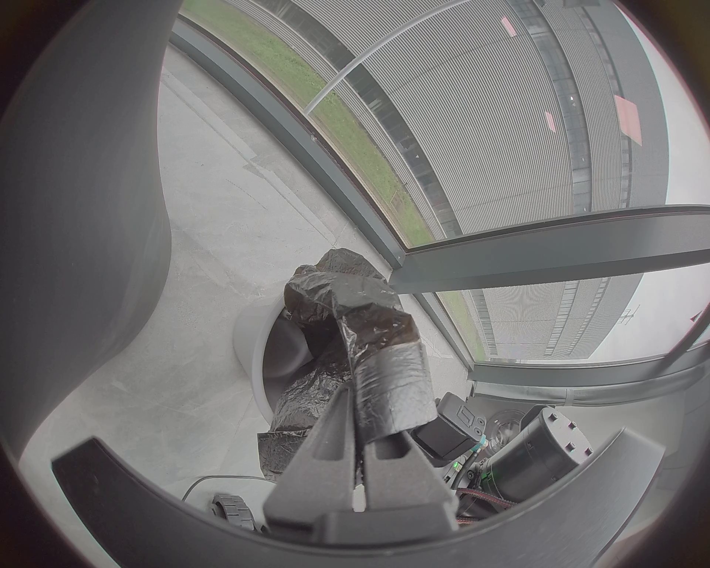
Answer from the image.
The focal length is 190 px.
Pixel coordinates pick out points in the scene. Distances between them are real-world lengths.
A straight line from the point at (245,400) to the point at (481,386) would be 206 cm long.
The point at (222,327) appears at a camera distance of 32 cm.
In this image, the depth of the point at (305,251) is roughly 47 cm.
